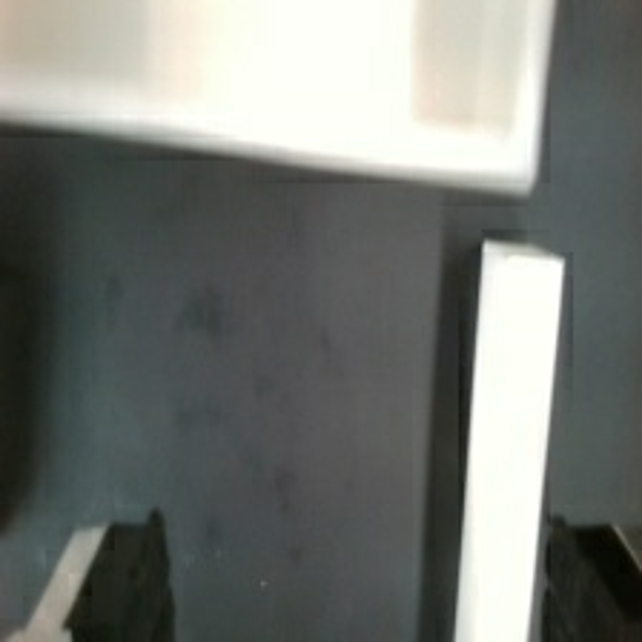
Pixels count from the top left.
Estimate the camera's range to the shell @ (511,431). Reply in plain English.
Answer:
The shell @ (511,431) sits 18.2 centimeters from the camera.
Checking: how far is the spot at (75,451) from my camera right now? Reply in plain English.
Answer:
The z-distance from the camera to the spot at (75,451) is 21.5 centimeters.
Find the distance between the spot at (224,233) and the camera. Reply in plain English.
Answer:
The depth of the spot at (224,233) is 20.3 centimeters.
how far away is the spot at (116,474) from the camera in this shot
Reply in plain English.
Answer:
Relative to the camera, the spot at (116,474) sits at a depth of 21.6 centimeters.
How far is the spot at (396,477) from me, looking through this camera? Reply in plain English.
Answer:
Measured from the camera, the spot at (396,477) is 21.5 centimeters away.
